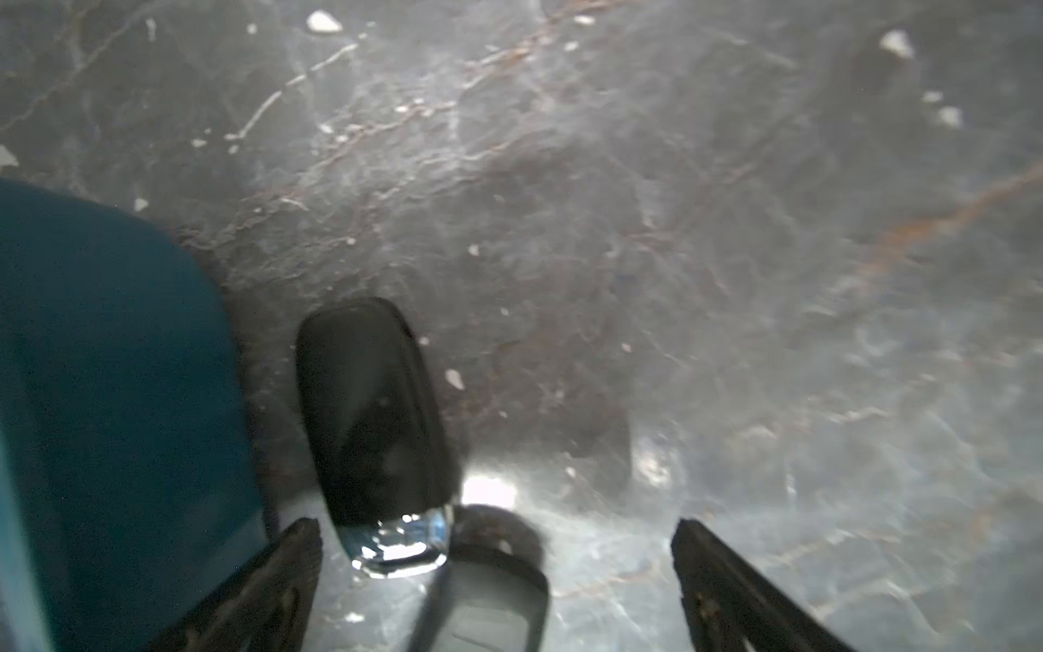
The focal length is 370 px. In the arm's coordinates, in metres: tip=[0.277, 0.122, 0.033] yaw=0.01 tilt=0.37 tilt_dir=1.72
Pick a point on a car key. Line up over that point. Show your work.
Car key: pixel (373, 417)
Going straight down, the gripper lands at: (508, 485)
Error right in the image ≈ -0.038 m
Error up in the image ≈ 0.026 m
Image right, in the arm's axes = (cos(yaw), sin(yaw)) = (cos(0.01), sin(0.01)) = (1.000, 0.010)
Image up, in the arm's axes = (-sin(yaw), cos(yaw)) = (-0.010, 1.000)
Move = error right × image right + error up × image up = -0.038 × (1.000, 0.010) + 0.026 × (-0.010, 1.000) = (-0.038, 0.026) m
Target = tip + move = (0.277, 0.122) + (-0.038, 0.026) = (0.239, 0.148) m
Distance to move = √((-0.038)² + 0.026²) = 0.046 m
Already lined up (within 0.02 m)? 0.046 ≥ 0.02, so no
